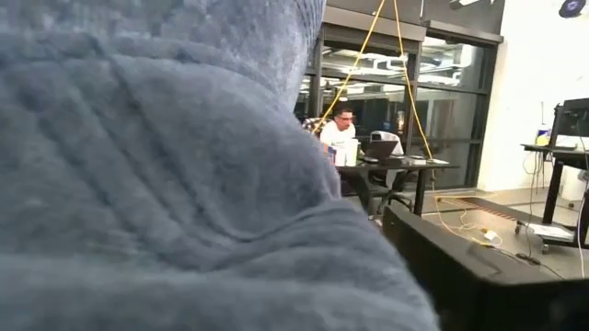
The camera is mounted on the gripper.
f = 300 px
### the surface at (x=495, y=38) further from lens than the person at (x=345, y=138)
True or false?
true

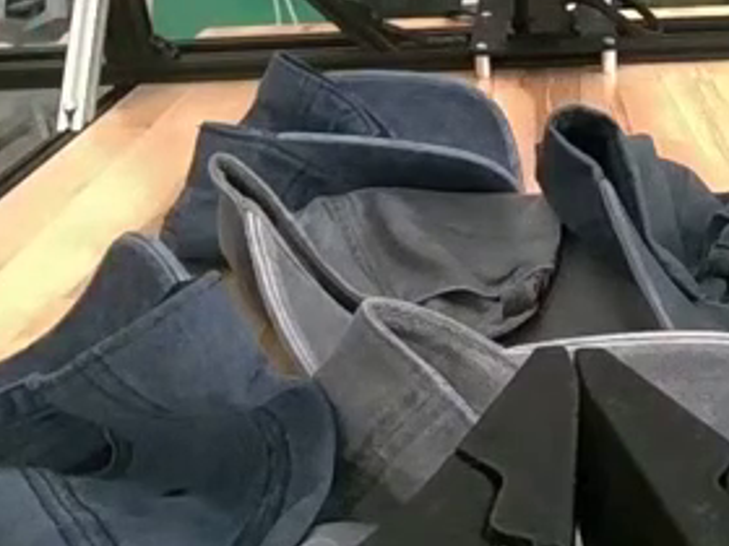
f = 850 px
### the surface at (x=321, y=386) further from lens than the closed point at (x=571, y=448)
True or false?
true

